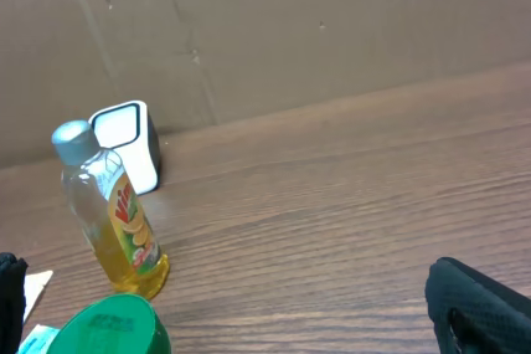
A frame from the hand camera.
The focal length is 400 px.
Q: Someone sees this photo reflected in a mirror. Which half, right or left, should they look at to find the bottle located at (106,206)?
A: right
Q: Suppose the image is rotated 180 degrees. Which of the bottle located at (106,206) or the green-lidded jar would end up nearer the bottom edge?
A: the bottle
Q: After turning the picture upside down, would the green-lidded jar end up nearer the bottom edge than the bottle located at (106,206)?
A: no
